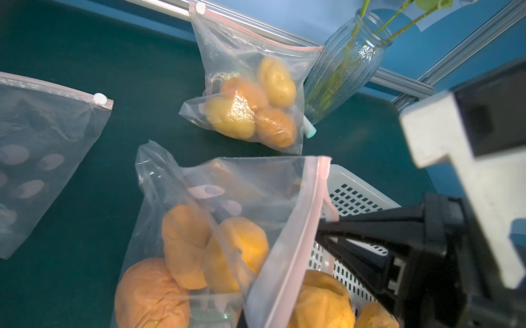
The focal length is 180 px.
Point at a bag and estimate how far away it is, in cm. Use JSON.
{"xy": [251, 106], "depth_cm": 29.3}
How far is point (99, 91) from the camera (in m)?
0.28
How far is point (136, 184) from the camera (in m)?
0.25
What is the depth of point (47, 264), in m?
0.19
